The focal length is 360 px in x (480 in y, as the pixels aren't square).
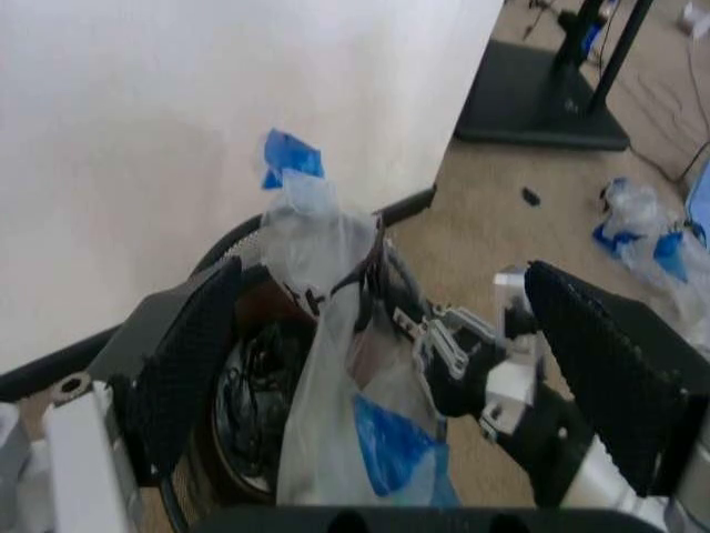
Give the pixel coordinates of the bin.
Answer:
(249, 388)

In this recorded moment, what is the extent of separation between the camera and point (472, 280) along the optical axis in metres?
0.848

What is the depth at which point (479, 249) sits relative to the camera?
0.905 metres

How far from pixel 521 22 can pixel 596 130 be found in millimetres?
747

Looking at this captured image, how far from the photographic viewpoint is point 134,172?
427mm

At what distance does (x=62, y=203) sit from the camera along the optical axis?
0.399 m

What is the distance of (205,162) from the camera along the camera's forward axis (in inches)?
18.81

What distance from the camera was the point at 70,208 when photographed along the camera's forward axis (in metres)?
0.407

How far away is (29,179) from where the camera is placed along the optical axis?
0.366 metres

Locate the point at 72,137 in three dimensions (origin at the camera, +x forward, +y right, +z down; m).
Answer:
(0.367, -0.289, -0.101)

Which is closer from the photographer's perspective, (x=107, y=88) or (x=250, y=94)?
(x=107, y=88)

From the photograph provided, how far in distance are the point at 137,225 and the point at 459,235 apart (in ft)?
2.327

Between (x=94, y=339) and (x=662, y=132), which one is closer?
(x=94, y=339)

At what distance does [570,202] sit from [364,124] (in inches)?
31.15

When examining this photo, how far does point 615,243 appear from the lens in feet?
3.236

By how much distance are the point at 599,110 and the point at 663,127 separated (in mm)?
481

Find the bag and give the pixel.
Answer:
(322, 332)

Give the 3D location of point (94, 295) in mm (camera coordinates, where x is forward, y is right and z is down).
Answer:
(497, -361, 28)

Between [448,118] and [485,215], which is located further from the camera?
[485,215]
